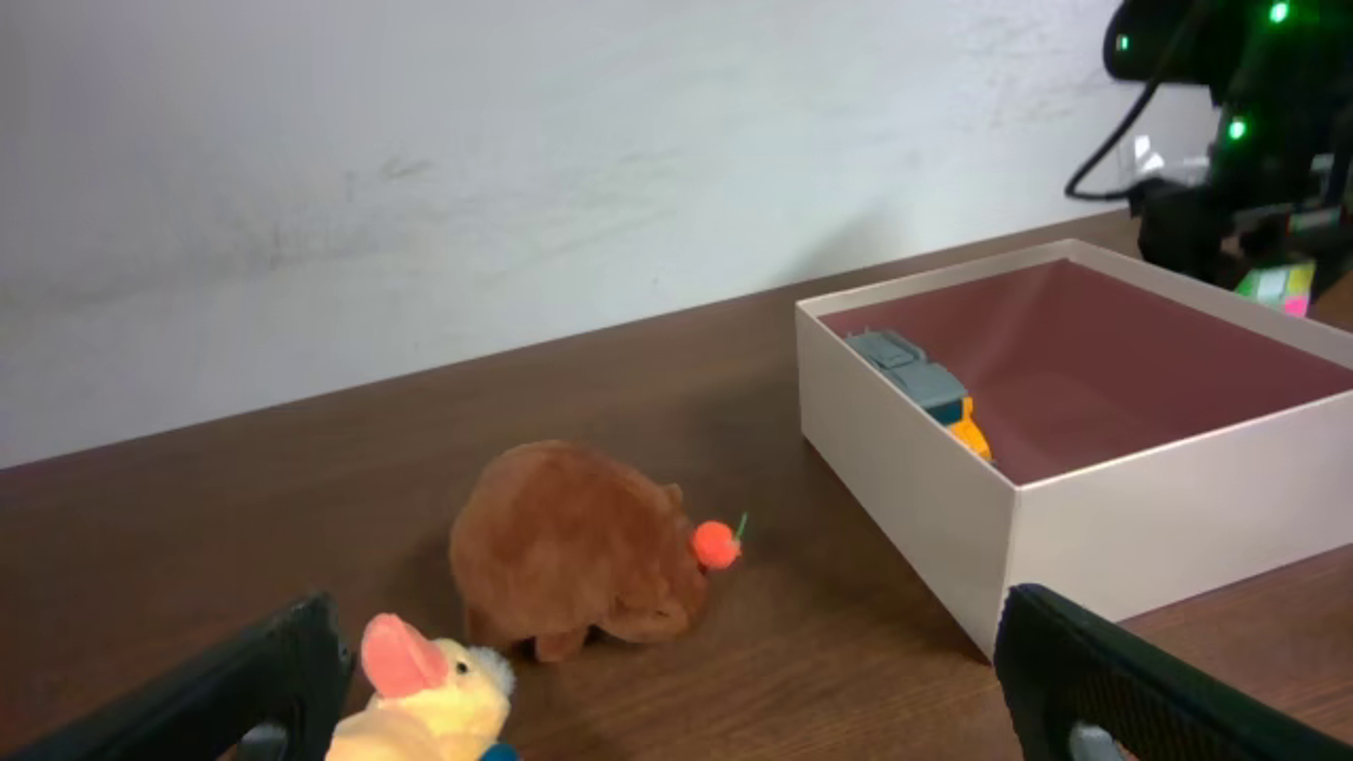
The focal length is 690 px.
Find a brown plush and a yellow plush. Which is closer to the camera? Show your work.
Brown plush: at (571, 531), depth ≈ 28.3 cm
Yellow plush: at (434, 715), depth ≈ 24.1 cm
Depths: 24.1 < 28.3
Closer: yellow plush
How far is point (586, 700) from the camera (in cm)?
29.0
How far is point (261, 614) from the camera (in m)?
0.36
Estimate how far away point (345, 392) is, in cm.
58.6
